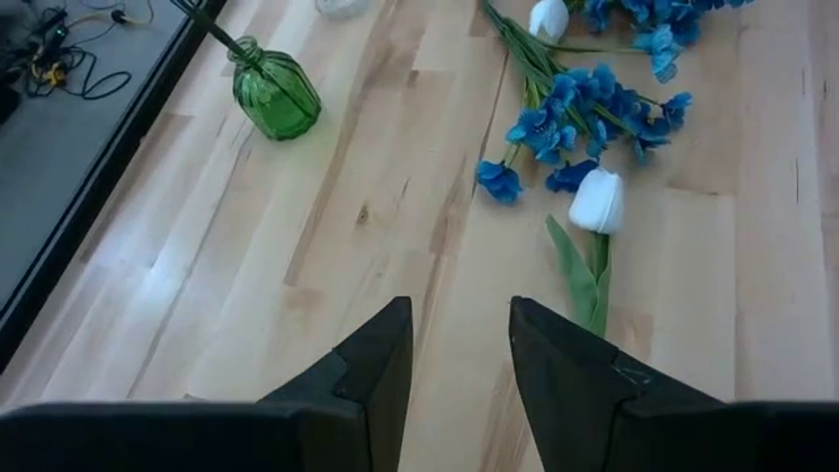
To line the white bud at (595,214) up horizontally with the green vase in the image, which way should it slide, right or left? Left.
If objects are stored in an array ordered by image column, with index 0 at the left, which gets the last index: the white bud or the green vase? The white bud.
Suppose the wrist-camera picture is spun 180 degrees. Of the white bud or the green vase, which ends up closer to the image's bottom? The green vase.
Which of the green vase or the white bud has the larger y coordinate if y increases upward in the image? The green vase.
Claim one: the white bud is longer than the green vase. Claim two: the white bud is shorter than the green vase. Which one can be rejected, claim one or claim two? Claim one.
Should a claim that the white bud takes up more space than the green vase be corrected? Yes.
